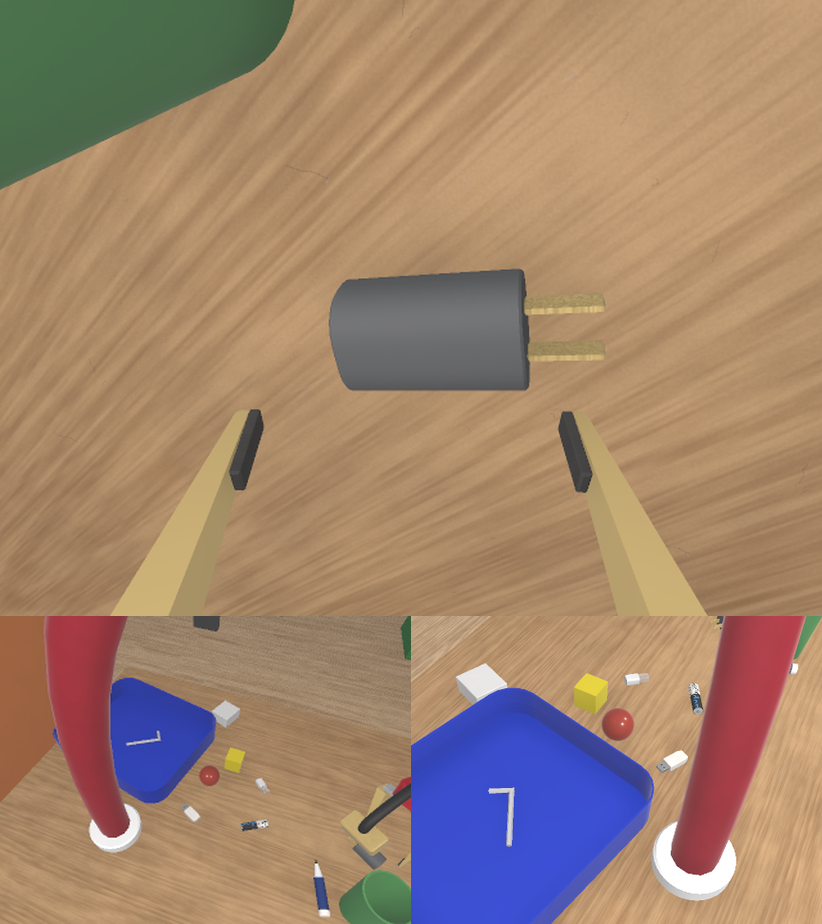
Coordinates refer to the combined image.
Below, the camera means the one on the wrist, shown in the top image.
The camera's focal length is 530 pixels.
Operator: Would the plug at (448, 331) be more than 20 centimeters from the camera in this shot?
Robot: No
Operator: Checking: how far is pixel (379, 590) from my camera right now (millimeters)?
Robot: Around 210 millimeters
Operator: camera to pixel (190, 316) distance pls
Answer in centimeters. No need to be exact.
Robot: Around 16 centimeters
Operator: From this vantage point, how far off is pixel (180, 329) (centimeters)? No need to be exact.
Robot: Around 17 centimeters
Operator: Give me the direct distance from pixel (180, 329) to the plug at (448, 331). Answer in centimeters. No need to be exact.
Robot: Around 10 centimeters
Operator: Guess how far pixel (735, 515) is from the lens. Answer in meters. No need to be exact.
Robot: Around 0.15 meters
